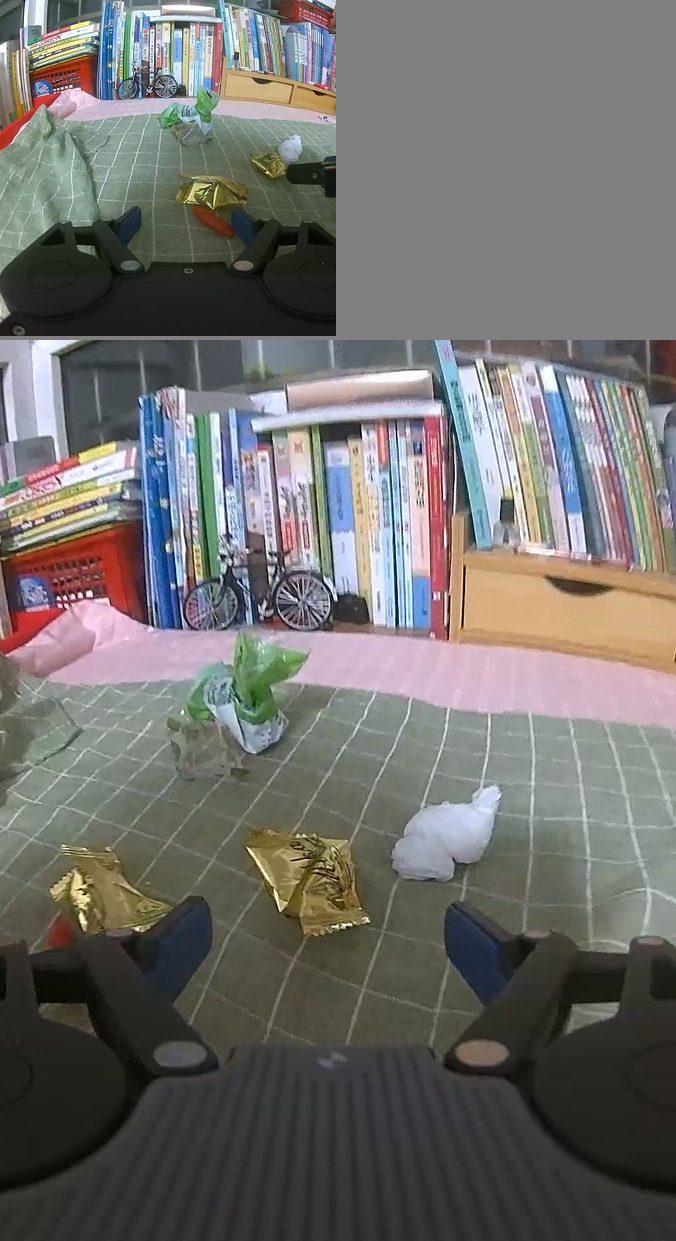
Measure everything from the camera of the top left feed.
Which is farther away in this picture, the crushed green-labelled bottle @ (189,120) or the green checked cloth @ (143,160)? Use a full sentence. Of the crushed green-labelled bottle @ (189,120) and the green checked cloth @ (143,160), the one farther from the camera is the crushed green-labelled bottle.
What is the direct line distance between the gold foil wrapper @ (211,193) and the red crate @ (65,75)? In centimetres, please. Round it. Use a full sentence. The gold foil wrapper @ (211,193) and the red crate @ (65,75) sit about 52 cm from each other.
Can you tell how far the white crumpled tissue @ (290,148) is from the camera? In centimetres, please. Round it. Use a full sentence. The depth at the white crumpled tissue @ (290,148) is 26 cm.
